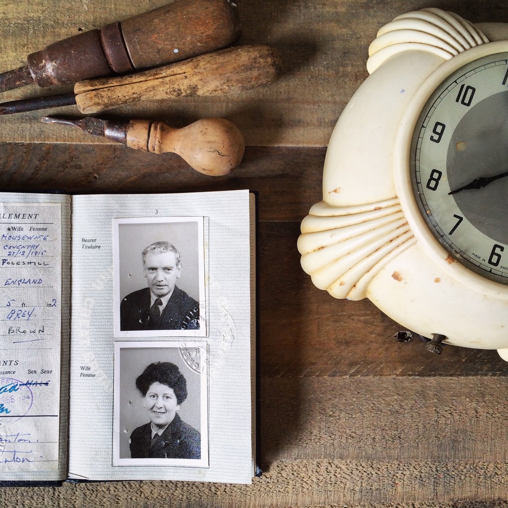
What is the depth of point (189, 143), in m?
0.376
